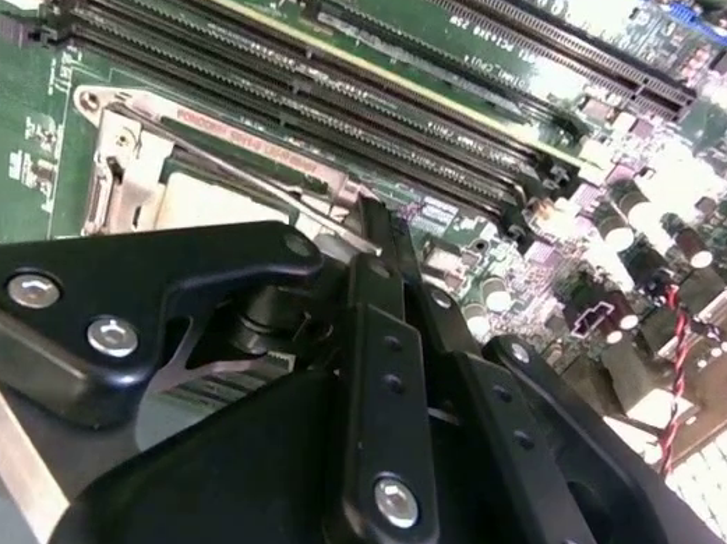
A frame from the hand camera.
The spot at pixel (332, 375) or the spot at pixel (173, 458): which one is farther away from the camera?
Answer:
the spot at pixel (332, 375)
